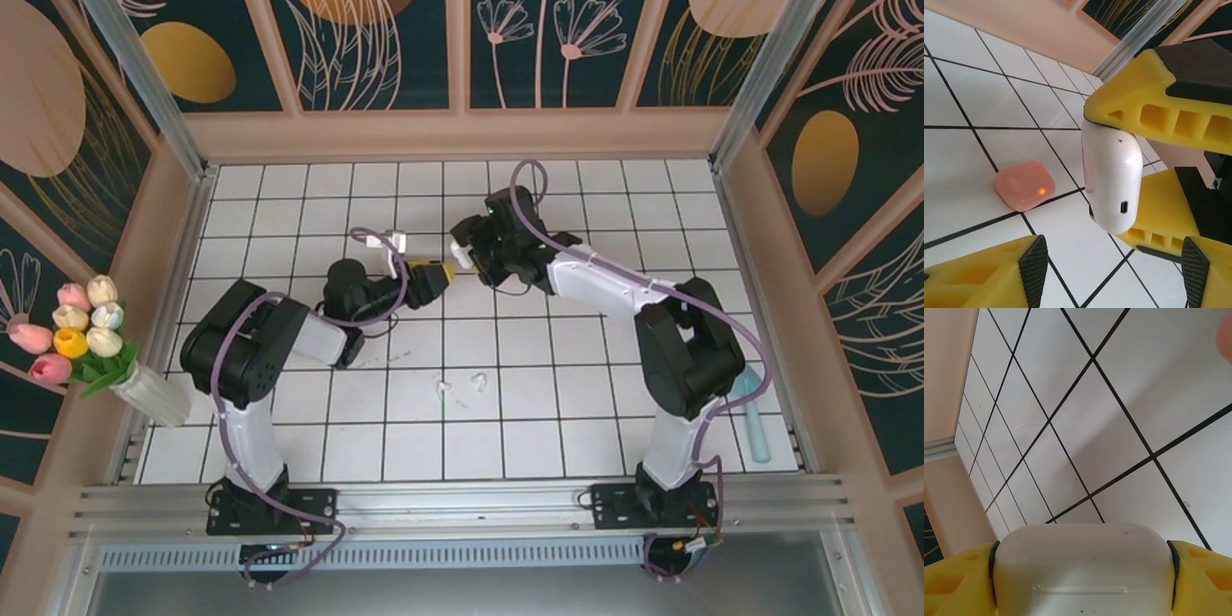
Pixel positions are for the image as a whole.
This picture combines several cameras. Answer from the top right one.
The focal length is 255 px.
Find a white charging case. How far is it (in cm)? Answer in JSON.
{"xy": [1114, 175], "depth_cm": 9.5}
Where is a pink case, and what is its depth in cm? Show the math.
Pixel: (1025, 186)
Opposite edges: (1012, 165), (1037, 205)
Apparent size = sqrt((1037 - 1012)^2 + (205 - 165)^2) = 47 px
Physical size: about 4.4 cm
Distance = focal length * physical size / apparent size = 255 * 4.4 / 47 = 23.9 cm
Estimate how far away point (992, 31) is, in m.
0.45
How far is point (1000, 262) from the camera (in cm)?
7.2
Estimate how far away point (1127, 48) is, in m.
0.74
